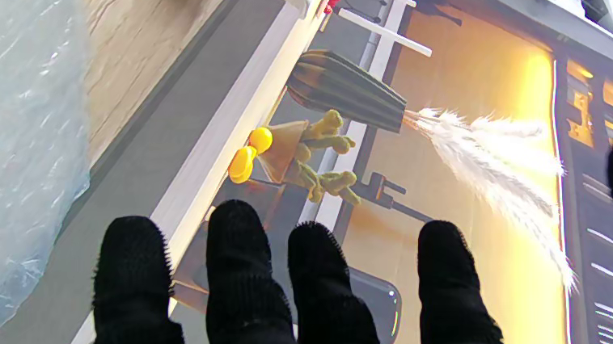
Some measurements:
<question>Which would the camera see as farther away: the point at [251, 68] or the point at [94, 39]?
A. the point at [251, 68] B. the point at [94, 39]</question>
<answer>A. the point at [251, 68]</answer>
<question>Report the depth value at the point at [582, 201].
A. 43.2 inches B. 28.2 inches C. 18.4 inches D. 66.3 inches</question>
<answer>B. 28.2 inches</answer>
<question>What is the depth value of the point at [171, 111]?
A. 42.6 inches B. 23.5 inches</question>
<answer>B. 23.5 inches</answer>
